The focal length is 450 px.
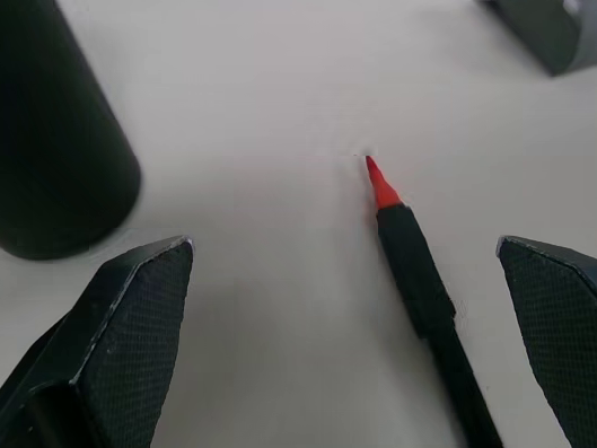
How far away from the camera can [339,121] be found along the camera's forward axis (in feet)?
0.614

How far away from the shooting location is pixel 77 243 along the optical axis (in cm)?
16.5

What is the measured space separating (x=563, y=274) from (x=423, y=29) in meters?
0.177

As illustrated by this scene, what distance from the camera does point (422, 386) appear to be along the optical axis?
0.423ft

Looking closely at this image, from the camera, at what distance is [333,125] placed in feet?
0.609

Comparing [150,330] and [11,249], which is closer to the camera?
[150,330]

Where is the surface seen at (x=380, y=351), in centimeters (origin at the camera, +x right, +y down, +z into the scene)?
(2.5, 3.9, 13.5)

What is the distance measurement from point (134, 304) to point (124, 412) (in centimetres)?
1.6

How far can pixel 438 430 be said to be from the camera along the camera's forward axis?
0.402ft

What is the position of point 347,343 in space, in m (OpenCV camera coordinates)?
(0.015, 0.037, 0.137)

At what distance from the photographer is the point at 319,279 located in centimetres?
14.9

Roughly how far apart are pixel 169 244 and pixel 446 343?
87 millimetres

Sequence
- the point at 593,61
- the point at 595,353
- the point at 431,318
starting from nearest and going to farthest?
1. the point at 595,353
2. the point at 431,318
3. the point at 593,61

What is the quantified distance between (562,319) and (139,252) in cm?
7.7

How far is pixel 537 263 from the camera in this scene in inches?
3.34

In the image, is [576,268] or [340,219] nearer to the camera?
[576,268]

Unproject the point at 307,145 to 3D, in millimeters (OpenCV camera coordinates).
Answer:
(4, -32, 181)

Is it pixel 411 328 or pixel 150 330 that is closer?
pixel 150 330

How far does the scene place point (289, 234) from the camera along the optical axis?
15.9 cm

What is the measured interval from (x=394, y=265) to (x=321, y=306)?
28 millimetres

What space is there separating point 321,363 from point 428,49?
0.514 ft

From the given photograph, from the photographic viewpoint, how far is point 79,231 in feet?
0.532

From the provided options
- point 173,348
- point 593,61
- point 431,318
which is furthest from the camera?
point 593,61
